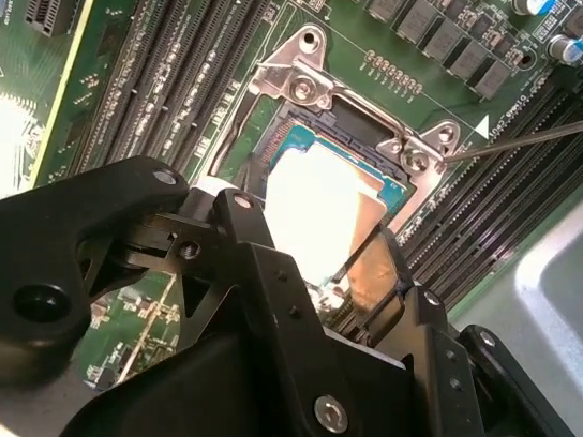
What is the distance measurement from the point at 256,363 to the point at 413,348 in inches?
1.74

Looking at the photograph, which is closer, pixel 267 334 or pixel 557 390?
pixel 267 334

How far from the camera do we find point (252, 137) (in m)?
0.14

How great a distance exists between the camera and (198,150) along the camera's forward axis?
0.481 feet

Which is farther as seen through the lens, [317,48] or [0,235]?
[317,48]

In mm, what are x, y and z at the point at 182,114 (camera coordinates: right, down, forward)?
(-35, -34, 140)

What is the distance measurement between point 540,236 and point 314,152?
100mm

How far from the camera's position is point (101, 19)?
0.11 m

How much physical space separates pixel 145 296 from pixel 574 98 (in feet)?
0.58

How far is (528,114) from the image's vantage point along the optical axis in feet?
0.46

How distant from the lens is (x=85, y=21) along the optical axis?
9.8 centimetres

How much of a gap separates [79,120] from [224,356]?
0.09 m

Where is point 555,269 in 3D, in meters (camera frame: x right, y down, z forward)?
(0.103, 0.020, 0.161)

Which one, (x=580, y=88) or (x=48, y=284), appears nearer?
(x=48, y=284)

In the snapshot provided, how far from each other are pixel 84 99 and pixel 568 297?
175 millimetres

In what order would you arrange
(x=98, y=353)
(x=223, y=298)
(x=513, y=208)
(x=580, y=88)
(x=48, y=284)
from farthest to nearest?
1. (x=98, y=353)
2. (x=513, y=208)
3. (x=580, y=88)
4. (x=223, y=298)
5. (x=48, y=284)

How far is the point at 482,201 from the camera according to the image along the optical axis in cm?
15.7

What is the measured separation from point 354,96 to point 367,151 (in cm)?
1.9

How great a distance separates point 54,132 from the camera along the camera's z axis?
114mm

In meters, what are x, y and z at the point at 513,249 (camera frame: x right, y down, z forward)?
(0.090, 0.012, 0.168)

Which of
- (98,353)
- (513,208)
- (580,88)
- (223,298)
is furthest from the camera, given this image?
(98,353)

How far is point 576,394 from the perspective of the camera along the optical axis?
13.0cm

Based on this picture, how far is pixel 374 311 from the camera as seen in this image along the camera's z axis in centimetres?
12.9
